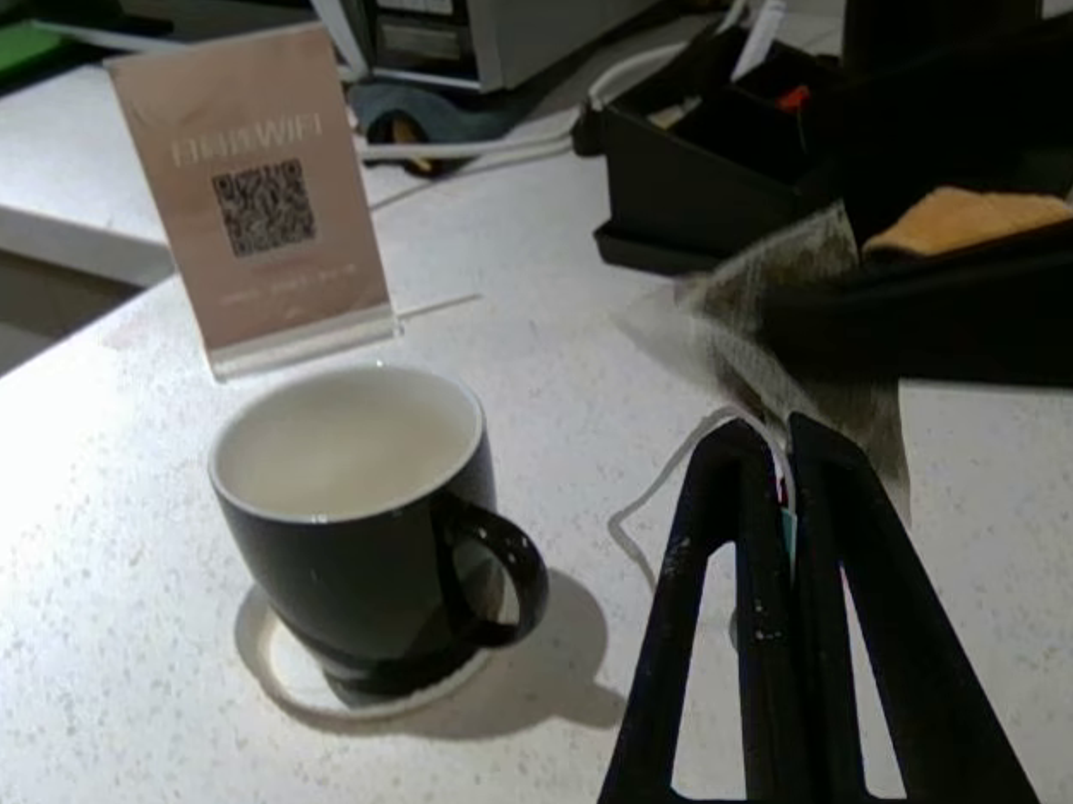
Which would less easily pass through a narrow gap, the QR-code sign or the black cup?
the black cup

Looking at a transparency of this image from its reverse side, is the QR-code sign to the left or right?
right

The QR-code sign gets reached by a sideways scan starting at the image centre if the scan goes which way, left or right?
left

After turning this image 90 degrees to the right, is the black cup in the top or bottom half?
top

If this photo were printed and then turned round through a half circle, which side would the black cup be on, right or left?
right

